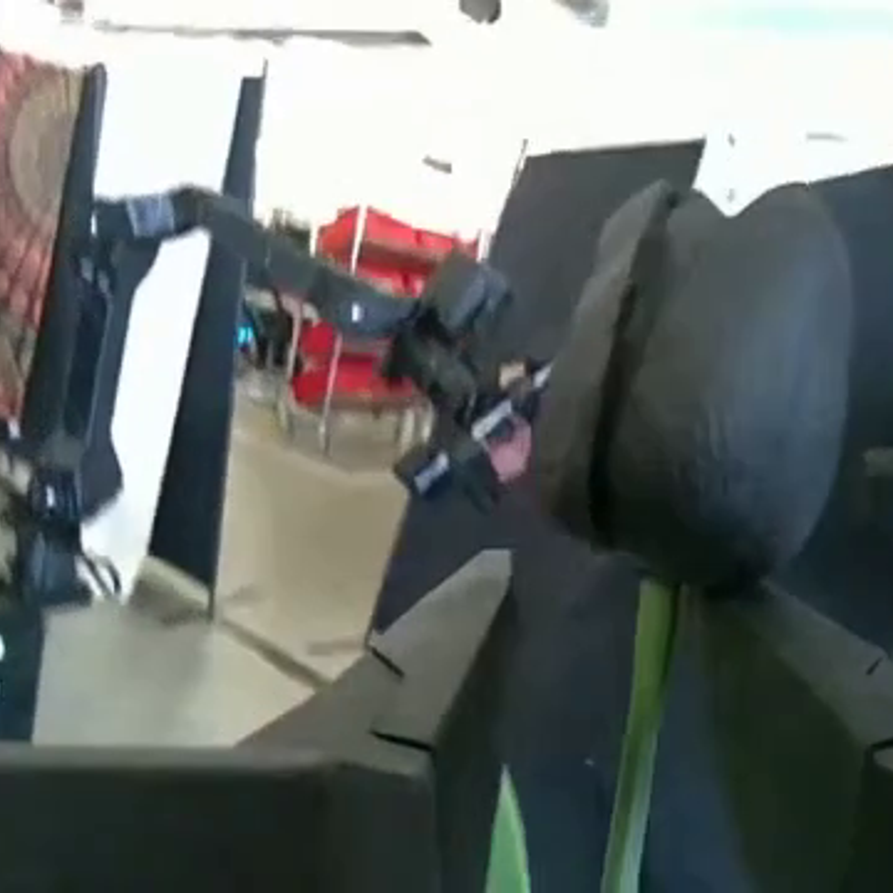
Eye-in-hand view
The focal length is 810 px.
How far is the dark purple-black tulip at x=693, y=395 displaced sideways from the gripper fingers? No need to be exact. right: 1 cm
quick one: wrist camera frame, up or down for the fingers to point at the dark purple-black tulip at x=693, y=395 up
